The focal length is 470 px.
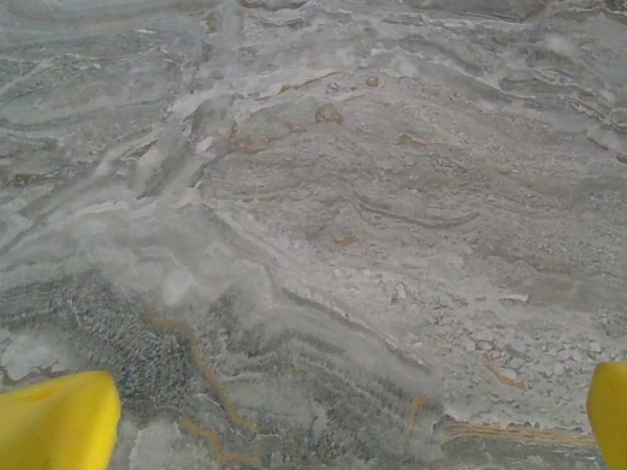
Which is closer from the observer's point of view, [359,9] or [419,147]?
[419,147]

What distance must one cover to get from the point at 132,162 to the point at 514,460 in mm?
193

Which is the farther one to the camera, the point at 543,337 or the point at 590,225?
the point at 590,225

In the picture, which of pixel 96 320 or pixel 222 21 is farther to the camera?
pixel 222 21

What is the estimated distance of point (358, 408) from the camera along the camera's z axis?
150 millimetres

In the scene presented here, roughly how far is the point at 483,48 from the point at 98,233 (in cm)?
21.8

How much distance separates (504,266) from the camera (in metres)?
0.175

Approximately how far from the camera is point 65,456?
8.2cm

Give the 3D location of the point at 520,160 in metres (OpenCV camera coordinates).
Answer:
(0.093, -0.033, 0.205)

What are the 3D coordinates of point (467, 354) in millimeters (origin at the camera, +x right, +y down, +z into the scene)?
(52, 40, 157)

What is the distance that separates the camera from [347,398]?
15.2cm

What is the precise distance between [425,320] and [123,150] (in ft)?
0.523

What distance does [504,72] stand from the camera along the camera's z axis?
0.241 meters

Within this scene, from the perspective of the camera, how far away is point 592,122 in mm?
215

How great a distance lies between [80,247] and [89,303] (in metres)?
0.028

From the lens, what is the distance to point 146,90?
9.96 inches

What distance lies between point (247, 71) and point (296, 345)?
160 mm

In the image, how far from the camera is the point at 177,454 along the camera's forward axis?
0.147 metres

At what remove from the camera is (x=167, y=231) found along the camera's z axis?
0.197 metres

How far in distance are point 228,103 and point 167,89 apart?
0.120 ft

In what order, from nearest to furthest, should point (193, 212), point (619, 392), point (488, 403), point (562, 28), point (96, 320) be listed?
point (619, 392) → point (488, 403) → point (96, 320) → point (193, 212) → point (562, 28)

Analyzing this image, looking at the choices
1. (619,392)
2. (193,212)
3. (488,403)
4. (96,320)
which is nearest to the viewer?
(619,392)

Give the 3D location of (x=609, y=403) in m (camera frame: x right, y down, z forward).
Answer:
(0.055, 0.031, 0.084)
